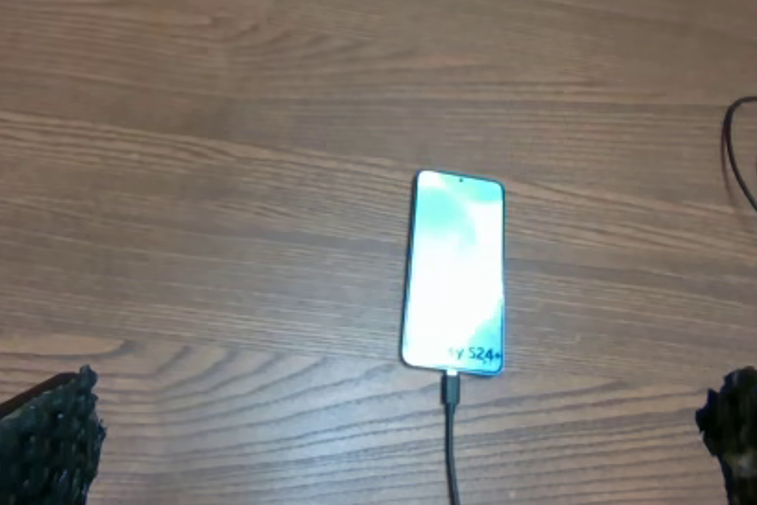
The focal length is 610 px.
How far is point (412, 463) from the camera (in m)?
0.41
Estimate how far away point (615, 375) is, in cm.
46.1
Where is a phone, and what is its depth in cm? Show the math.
Pixel: (453, 314)
Edges: (451, 367), (467, 175)
Apparent size = √((467 - 451)² + (367 - 175)²) = 193 px
Physical size ≈ 15.6 cm
Distance = focal length × physical size / apparent size = 610 × 15.6 / 193 = 49.3 cm
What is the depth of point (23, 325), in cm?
39.5
